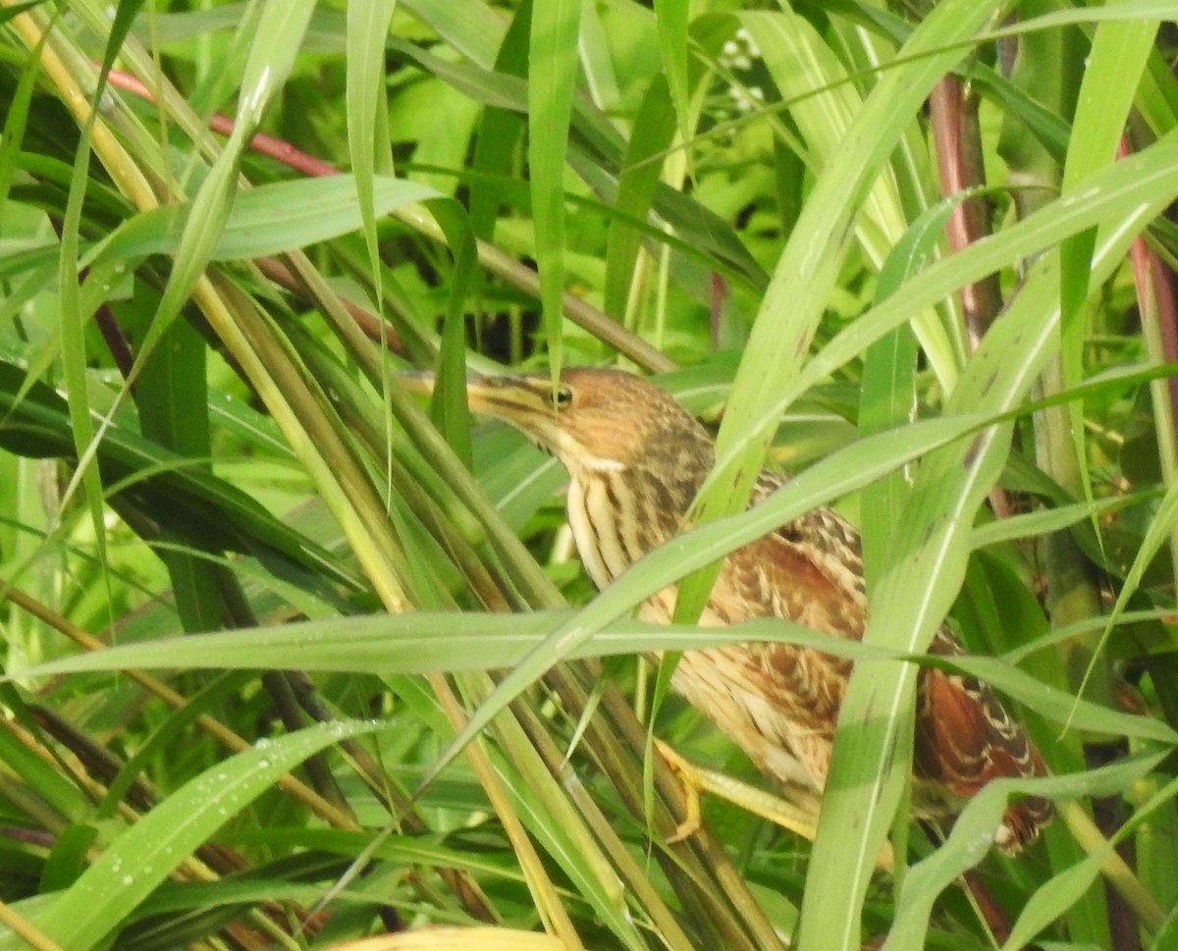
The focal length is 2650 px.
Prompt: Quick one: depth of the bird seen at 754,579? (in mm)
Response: 877 mm

